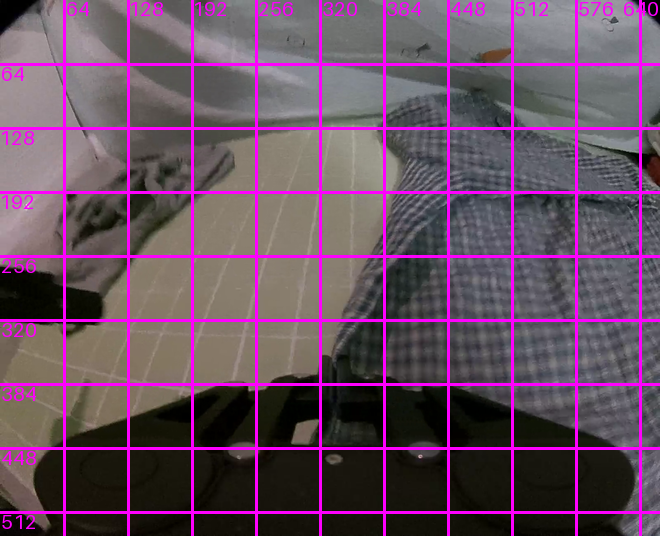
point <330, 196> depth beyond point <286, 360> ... 13.2 centimetres
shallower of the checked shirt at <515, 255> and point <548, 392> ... Point <548, 392>
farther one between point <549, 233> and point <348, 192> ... Point <348, 192>
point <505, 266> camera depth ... 22.5 centimetres
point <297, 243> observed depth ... 27.7 centimetres
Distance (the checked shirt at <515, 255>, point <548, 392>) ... 12.7 centimetres
